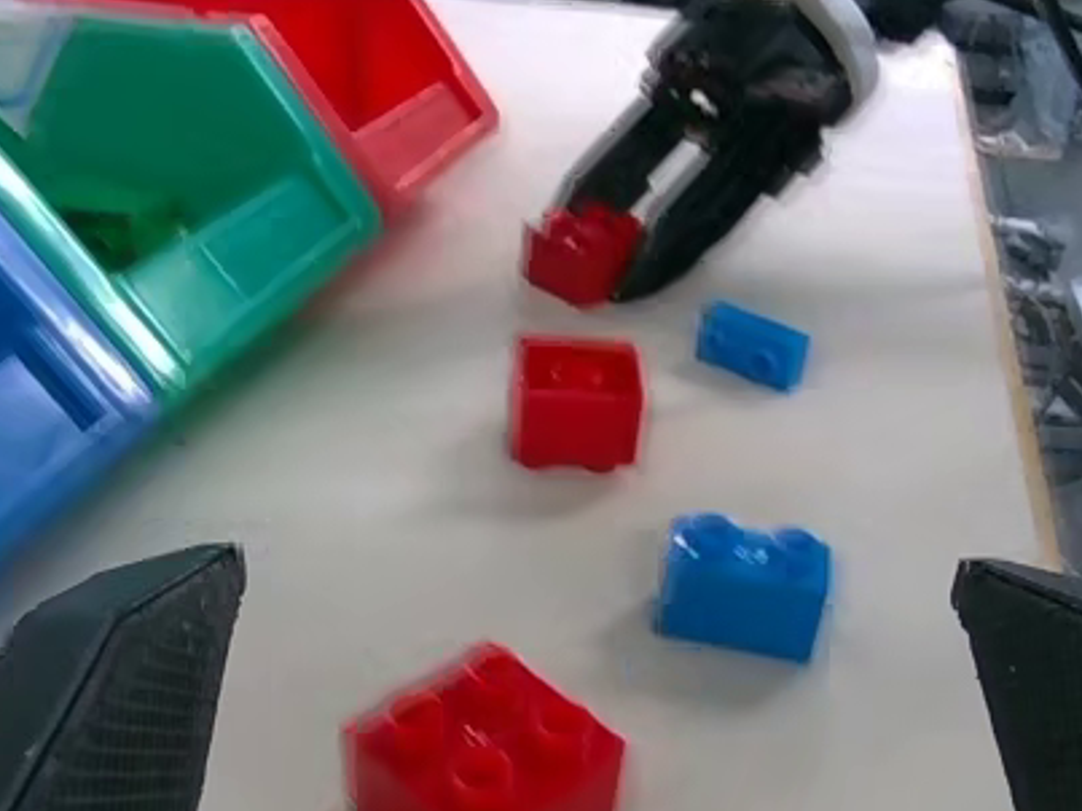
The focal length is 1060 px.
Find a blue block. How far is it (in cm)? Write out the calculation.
Position in the image: (739, 586)
Edge pixels: (665, 569), (825, 601)
Apparent span = sqrt((825 - 665)**2 + (601 - 569)**2) = 163 px
Actual span ~ 3.1 cm
Distance from the camera = focal length * actual span / apparent span = 1060 * 3.1 / 163 = 20.2 cm
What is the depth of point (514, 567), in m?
0.23
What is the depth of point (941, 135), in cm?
51.5
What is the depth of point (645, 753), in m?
0.19
